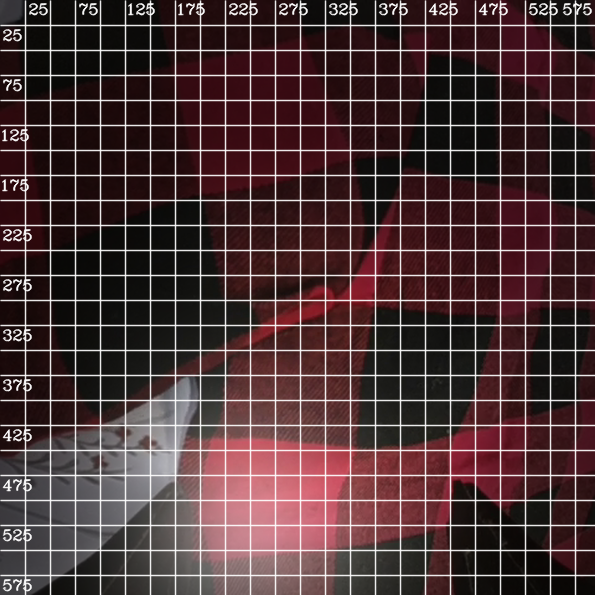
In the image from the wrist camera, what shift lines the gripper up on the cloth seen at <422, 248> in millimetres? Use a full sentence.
The planar move that aligns the end effector with the cloth seen at <422, 248> is 29 millimeters to the right and 47 millimeters up.

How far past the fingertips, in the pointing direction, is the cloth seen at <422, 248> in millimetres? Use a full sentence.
Measured along the approach axis, the fingertips are short of the cloth seen at <422, 248> by 50 millimeters.

